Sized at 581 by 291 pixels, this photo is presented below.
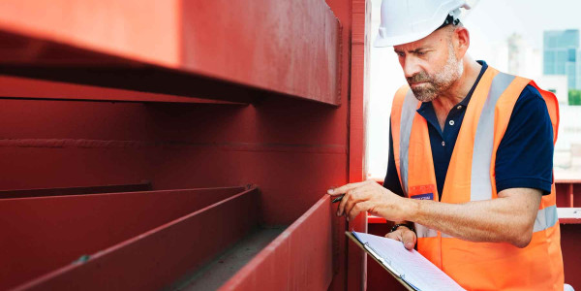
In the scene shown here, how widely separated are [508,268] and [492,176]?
1.42 ft

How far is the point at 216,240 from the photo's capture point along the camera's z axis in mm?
2354

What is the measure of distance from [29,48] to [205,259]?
1528mm

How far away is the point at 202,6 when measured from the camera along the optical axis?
45.3 inches

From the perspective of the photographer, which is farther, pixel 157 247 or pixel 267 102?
pixel 267 102

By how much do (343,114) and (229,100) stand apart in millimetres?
694

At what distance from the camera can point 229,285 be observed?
1125 millimetres

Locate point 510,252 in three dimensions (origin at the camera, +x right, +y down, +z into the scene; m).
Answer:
(1.02, 0.49, 2.32)

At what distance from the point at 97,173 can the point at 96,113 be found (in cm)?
38

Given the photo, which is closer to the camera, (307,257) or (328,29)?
(307,257)

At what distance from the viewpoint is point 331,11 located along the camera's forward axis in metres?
2.71

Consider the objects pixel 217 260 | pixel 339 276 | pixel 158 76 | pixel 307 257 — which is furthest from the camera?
pixel 339 276

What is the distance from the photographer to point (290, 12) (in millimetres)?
1843

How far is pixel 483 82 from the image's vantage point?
7.96ft

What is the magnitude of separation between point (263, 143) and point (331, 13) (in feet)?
2.89

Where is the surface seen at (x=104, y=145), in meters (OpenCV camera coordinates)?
(-1.18, 0.00, 3.19)

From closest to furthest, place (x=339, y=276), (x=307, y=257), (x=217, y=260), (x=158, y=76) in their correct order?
(x=158, y=76) → (x=307, y=257) → (x=217, y=260) → (x=339, y=276)

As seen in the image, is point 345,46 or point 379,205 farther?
point 345,46

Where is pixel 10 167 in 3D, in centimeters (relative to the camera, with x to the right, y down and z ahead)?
(-180, 14, 321)

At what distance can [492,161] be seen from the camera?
2.29 metres

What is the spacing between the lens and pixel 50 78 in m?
1.35

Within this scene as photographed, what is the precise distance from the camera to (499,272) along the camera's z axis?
233 cm

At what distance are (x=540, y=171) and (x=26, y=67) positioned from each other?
2.00 meters
